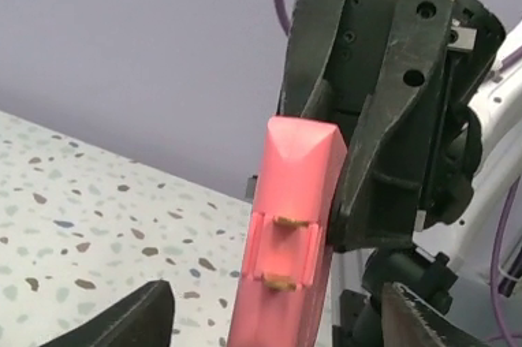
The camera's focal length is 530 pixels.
the chunky pink plastic plug near [286, 250] camera distance - 12.0cm
the chunky pink plastic plug near [286, 250] offset from gripper (L/R) - 0.4cm right
